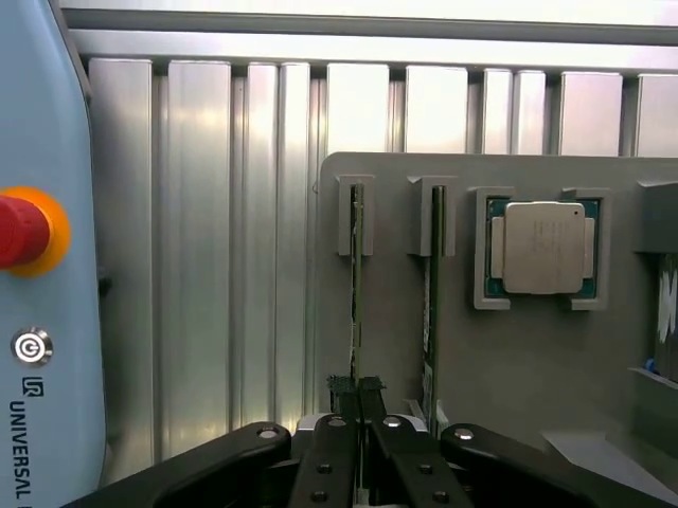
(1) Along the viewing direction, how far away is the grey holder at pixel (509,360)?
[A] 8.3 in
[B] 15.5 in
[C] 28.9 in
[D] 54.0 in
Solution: A
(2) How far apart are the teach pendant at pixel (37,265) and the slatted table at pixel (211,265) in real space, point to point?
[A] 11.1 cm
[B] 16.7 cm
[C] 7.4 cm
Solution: C
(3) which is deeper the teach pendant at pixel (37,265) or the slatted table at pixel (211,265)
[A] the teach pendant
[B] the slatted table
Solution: B
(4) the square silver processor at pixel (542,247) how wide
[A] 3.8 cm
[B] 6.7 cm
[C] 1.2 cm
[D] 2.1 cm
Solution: A
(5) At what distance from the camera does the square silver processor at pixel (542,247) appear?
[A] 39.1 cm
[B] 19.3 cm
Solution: B
